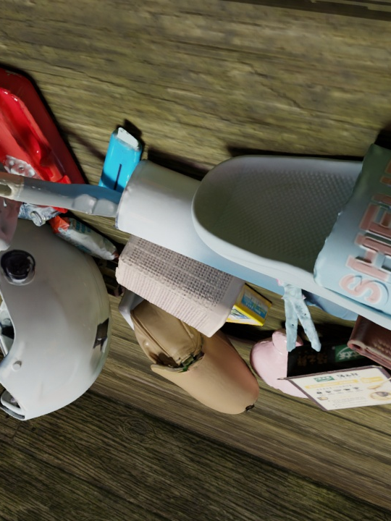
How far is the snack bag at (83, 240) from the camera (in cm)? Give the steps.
Edges: (52, 218), (118, 258)
Real size parallel to the image plane ≈ 9.2 cm
Apparent size = √((118 - 52)² + (258 - 218)²) = 77 px
Focal length ≈ 660 px
Depth = focal length · real size / apparent size = 660 · 9.2 / 77 = 78.9 cm
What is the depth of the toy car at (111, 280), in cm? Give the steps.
Edges: (106, 260), (115, 296)
Real size parallel to the image plane ≈ 5.0 cm
Apparent size = √((115 - 106)² + (296 - 260)²) = 37 px
Depth = focal length · real size / apparent size = 660 · 5.0 / 37 = 89.2 cm
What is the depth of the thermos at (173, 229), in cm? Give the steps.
Edges: (115, 218), (357, 315)
Real size parallel to the image plane ≈ 21.4 cm
Apparent size = √((357 - 115)² + (315 - 218)²) = 261 px
Depth = focal length · real size / apparent size = 660 · 21.4 / 261 = 54.1 cm
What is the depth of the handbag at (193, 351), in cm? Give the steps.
Edges: (130, 313), (258, 398)
Real size parallel to the image plane ≈ 20.6 cm
Apparent size = √((258 - 130)² + (398 - 313)²) = 154 px
Depth = focal length · real size / apparent size = 660 · 20.6 / 154 = 88.3 cm
